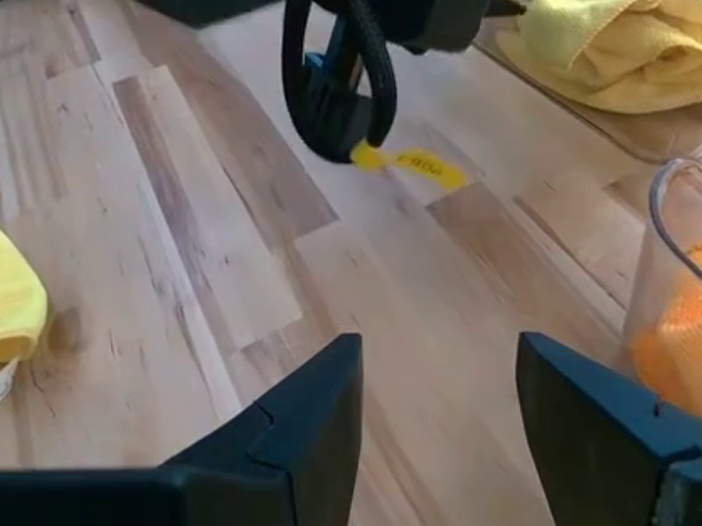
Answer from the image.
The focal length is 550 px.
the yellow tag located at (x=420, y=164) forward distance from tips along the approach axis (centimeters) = 23.9
